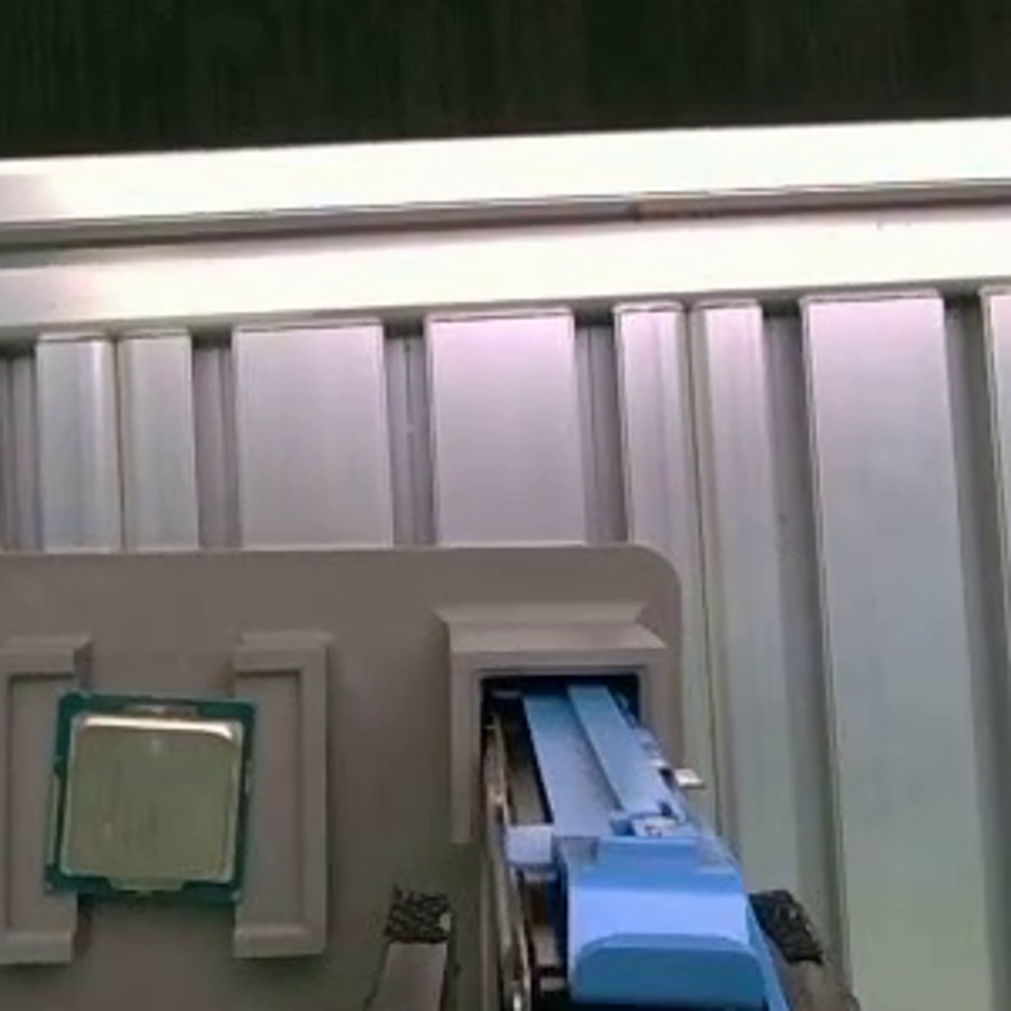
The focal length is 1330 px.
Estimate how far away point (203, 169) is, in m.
0.273
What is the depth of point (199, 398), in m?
0.273
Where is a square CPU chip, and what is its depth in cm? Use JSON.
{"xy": [149, 770], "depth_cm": 24.7}
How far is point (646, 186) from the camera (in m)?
0.279
